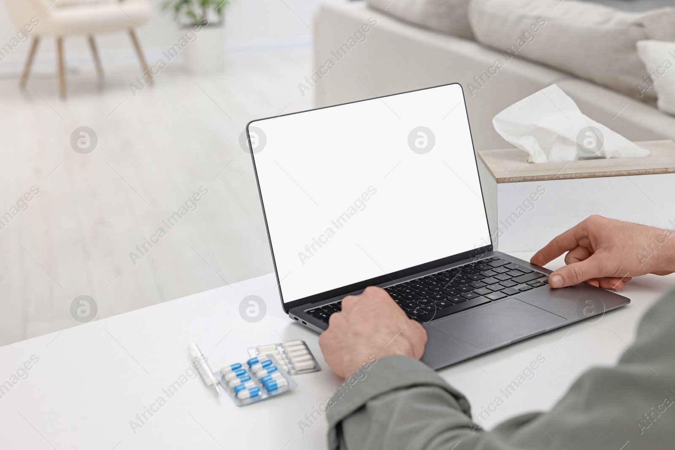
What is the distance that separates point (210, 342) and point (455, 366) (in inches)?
11.3

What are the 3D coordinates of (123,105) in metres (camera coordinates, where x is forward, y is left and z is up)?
(4.07, 1.47, 0.83)

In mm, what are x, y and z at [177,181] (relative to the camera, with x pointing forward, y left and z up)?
(2820, 764, 206)

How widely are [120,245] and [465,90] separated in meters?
1.39

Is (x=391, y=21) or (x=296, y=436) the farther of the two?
(x=391, y=21)

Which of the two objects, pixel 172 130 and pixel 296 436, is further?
pixel 172 130

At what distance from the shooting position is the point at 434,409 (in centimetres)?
50

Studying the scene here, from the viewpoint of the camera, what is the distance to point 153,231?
7.66 feet

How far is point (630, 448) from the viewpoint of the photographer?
39 cm

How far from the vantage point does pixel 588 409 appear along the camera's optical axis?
0.40 metres

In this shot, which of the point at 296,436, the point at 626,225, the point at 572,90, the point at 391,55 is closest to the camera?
the point at 296,436

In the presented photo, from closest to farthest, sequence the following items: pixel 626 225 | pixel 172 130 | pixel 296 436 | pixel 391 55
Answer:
pixel 296 436 → pixel 626 225 → pixel 391 55 → pixel 172 130

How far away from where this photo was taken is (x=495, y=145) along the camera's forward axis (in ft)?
6.25

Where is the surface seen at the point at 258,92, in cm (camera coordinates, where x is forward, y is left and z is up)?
(432, 58, 97)

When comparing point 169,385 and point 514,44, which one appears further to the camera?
point 514,44

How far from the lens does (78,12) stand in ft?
13.7

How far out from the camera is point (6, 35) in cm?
476

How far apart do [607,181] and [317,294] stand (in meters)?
0.53

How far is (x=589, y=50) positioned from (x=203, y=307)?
50.0 inches

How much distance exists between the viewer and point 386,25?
8.38ft

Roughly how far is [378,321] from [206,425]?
7.8 inches

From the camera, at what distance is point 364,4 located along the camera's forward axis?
117 inches

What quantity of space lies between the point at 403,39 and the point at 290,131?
177 cm
